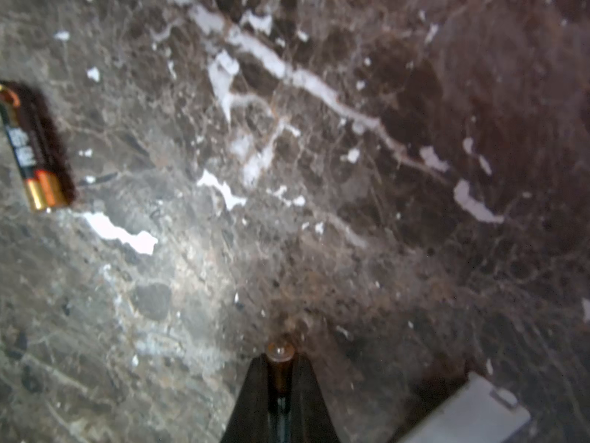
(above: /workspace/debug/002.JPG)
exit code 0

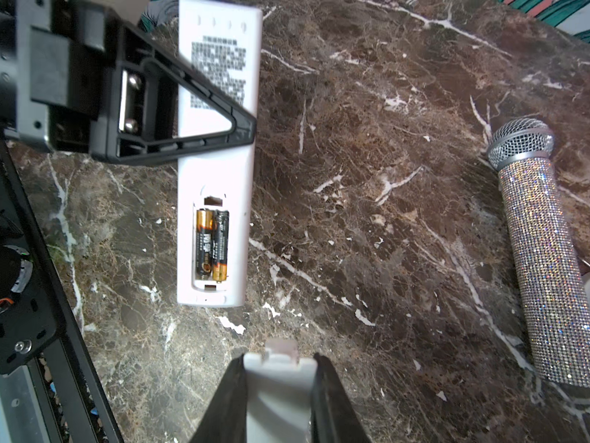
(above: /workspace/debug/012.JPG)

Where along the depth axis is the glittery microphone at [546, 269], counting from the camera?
around 23.0 cm
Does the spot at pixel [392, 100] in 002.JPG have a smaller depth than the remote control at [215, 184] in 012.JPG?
yep
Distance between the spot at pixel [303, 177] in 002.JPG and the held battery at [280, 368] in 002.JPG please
around 6.4 cm
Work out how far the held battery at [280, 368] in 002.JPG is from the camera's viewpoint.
around 8.5 cm
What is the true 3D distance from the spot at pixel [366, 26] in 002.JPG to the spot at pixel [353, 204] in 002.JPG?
around 5.7 cm
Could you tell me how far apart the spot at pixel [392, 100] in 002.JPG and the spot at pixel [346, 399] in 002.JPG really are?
around 11.0 cm
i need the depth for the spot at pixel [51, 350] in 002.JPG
around 9.7 cm
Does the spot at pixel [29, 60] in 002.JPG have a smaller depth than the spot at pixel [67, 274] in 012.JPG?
yep
